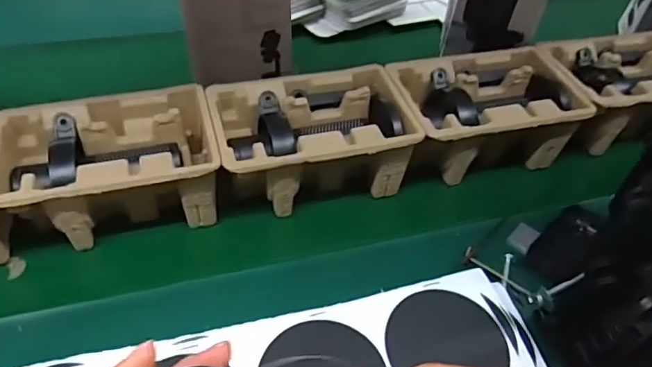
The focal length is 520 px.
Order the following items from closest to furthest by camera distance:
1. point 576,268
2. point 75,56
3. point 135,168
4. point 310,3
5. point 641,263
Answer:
point 641,263
point 135,168
point 576,268
point 75,56
point 310,3

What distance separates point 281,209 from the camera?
604mm

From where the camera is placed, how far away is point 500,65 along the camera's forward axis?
0.691 metres

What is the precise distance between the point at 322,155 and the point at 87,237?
271 millimetres

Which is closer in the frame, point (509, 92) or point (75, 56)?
point (509, 92)

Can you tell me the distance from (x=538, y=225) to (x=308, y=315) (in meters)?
0.332

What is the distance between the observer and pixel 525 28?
0.721 metres

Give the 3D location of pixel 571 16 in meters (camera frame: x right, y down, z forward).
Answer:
(0.673, -0.460, 1.438)

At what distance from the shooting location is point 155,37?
813mm

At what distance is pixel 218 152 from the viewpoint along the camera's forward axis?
1.759 feet

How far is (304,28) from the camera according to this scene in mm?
896

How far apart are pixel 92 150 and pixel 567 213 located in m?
0.553

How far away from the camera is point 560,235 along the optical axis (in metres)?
0.600

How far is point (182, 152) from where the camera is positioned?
0.597 meters

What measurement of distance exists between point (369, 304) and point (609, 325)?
196 millimetres

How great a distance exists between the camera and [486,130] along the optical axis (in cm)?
58.3

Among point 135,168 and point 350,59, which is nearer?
point 135,168

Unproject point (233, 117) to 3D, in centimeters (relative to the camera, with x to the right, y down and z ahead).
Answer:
(-11.4, -8.1, 63.2)

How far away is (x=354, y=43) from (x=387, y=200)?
38.2cm

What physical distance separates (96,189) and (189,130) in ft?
0.537

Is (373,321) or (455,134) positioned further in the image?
(455,134)

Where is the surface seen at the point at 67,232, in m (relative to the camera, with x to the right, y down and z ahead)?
(-0.272, 0.052, 0.534)

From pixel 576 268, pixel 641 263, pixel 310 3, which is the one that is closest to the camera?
pixel 641 263
